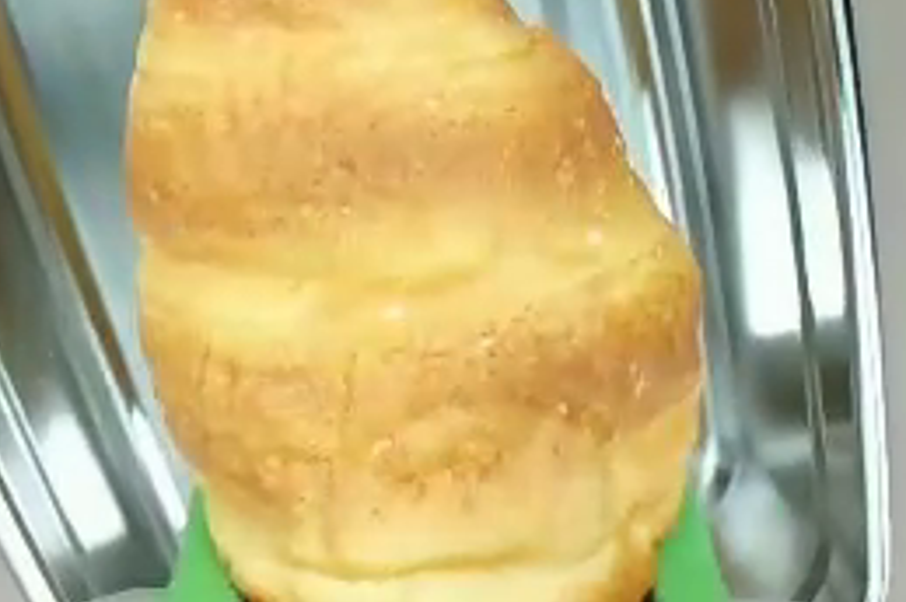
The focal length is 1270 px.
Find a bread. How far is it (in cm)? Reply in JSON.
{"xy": [421, 288], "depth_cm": 10.5}
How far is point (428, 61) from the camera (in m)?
0.106
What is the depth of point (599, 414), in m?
0.109
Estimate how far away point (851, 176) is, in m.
0.169
